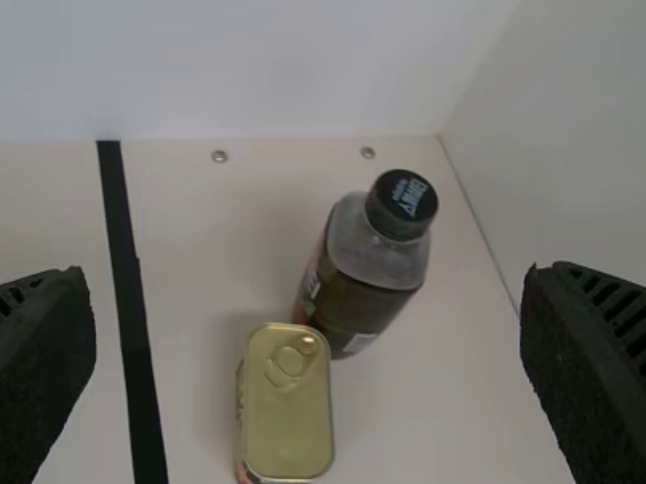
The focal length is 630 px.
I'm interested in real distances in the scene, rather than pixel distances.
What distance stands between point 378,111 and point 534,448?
320mm

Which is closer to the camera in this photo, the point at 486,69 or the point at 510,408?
the point at 510,408

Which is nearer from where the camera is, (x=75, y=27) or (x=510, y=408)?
(x=75, y=27)

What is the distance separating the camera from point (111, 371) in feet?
1.379

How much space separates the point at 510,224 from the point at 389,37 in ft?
0.621

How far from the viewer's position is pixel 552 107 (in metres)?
0.484

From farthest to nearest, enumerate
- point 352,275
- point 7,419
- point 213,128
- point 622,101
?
point 213,128 > point 622,101 > point 352,275 > point 7,419

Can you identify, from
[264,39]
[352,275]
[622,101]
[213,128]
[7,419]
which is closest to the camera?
[7,419]

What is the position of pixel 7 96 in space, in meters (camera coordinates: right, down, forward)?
(-0.227, -0.105, 0.461)

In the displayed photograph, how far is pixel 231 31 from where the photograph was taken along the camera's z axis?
46.3 centimetres

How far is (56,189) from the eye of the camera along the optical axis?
0.486 metres

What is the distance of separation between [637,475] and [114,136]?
0.510m

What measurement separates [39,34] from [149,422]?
0.875 ft

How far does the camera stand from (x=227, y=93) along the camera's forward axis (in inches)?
20.27

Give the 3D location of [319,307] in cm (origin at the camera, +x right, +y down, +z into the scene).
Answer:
(-0.2, 4.2, 40.8)

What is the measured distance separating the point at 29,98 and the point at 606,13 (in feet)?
1.369

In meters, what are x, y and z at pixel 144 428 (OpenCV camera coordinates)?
(-0.113, 0.119, 0.406)

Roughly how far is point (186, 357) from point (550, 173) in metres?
0.311

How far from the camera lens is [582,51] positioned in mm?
450

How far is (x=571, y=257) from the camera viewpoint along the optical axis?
0.476 metres

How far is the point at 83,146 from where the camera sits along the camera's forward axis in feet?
1.688

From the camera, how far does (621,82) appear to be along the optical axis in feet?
1.378

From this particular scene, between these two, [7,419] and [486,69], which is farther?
[486,69]
